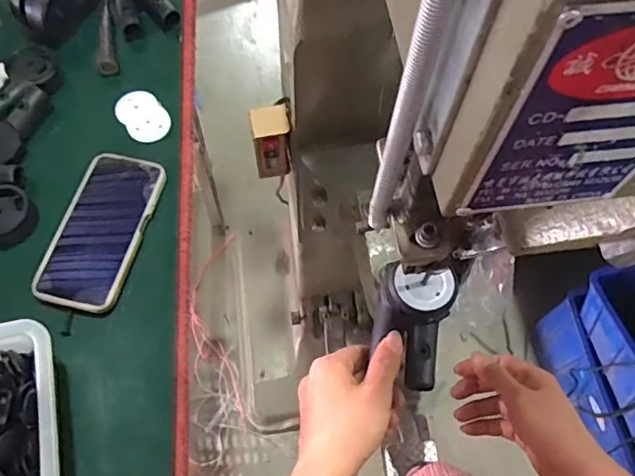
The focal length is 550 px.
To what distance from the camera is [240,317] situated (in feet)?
4.576

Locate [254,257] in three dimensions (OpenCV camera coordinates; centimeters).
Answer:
(-16.4, 5.1, 143.9)

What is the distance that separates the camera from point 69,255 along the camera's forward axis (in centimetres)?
55.9

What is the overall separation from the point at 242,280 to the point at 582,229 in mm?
1168

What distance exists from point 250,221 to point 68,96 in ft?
3.188

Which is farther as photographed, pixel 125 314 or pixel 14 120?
pixel 14 120

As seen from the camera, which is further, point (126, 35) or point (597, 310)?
point (597, 310)

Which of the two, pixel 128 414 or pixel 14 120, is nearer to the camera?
pixel 128 414

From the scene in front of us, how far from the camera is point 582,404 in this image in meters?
1.197

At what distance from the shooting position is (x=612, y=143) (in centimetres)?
20.0

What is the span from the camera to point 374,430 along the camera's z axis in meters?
0.374

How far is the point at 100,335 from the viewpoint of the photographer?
0.512 metres

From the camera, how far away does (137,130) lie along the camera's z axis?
61.3 cm

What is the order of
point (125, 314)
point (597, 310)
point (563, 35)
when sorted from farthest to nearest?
point (597, 310), point (125, 314), point (563, 35)

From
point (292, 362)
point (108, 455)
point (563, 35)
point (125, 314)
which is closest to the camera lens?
point (563, 35)

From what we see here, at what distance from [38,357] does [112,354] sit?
71mm

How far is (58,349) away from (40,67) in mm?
338

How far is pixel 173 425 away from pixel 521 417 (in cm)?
29.4

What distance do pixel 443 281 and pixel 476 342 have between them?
1.031m

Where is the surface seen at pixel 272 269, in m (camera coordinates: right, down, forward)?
(-0.115, 0.083, 1.421)

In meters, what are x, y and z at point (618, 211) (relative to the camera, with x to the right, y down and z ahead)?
(0.151, -0.013, 0.275)

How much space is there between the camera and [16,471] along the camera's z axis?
41.2 centimetres

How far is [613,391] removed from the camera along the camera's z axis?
3.638ft
